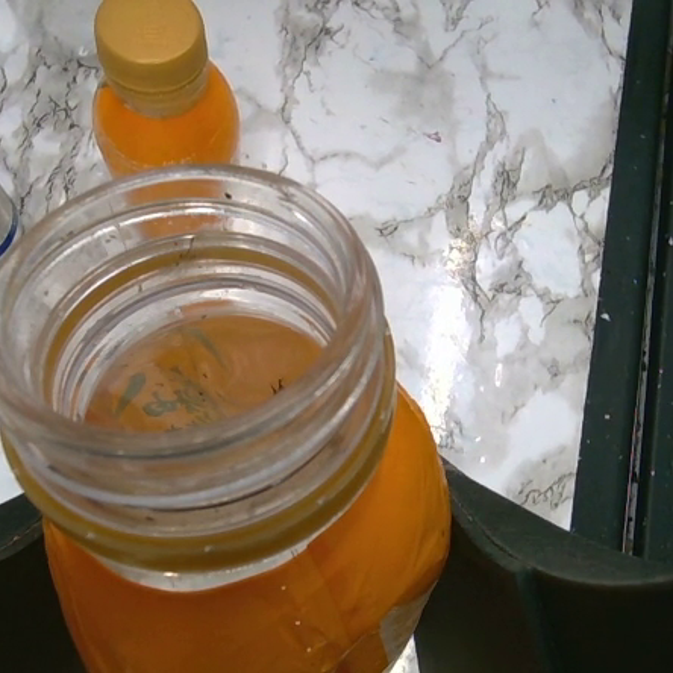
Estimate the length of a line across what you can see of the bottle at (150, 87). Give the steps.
Real size ≈ 5.4 cm
Opposite edges: (99, 87), (229, 87)
Size in pixels = 229 − 99 = 130 px
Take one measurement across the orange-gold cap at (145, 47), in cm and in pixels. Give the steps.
Real size ≈ 3.9 cm
Opposite edges: (97, 47), (206, 47)
Size in pixels = 206 − 97 = 109 px
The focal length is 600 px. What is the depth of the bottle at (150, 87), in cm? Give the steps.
Depth = focal length × real size ÷ size in pixels = 600 × 5.4 ÷ 130 = 24.9 cm
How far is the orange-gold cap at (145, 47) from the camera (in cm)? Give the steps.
Depth = focal length × real size ÷ size in pixels = 600 × 3.9 ÷ 109 = 21.5 cm
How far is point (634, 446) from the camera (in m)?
0.313
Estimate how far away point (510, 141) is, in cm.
35.2
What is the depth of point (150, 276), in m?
0.089
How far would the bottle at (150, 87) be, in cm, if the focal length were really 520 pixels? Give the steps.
Depth = focal length × real size ÷ size in pixels = 520 × 5.4 ÷ 130 = 21.6 cm
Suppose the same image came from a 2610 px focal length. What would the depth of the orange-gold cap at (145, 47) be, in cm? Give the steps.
Depth = focal length × real size ÷ size in pixels = 2610 × 3.9 ÷ 109 = 93.4 cm
